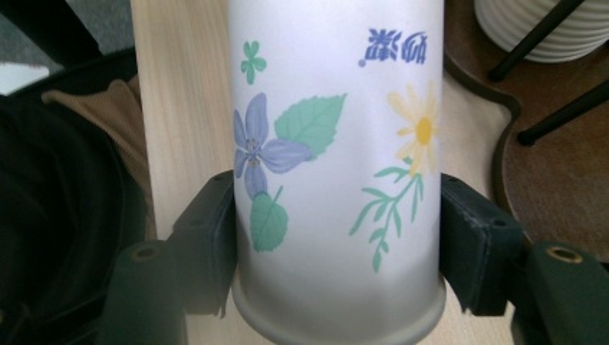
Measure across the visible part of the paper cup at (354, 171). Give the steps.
Physical size ~ 4.2 cm
Edge pixels: (234, 172), (438, 171)
Size in the image = sqrt((438 - 234)**2 + (172 - 171)**2) = 204 px
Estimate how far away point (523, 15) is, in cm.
14.8
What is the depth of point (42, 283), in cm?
20.9
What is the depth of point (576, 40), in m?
0.150
